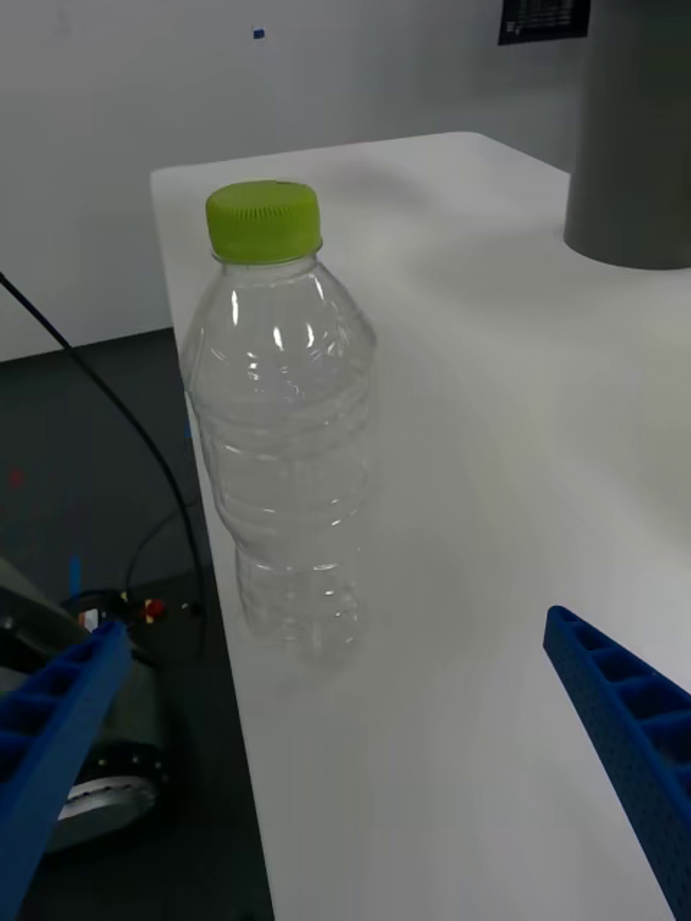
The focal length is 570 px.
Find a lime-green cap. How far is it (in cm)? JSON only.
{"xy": [269, 219], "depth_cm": 14.5}
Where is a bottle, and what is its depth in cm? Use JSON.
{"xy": [277, 371], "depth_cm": 16.1}
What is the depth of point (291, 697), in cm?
25.6
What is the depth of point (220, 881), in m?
0.66
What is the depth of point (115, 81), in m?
1.50
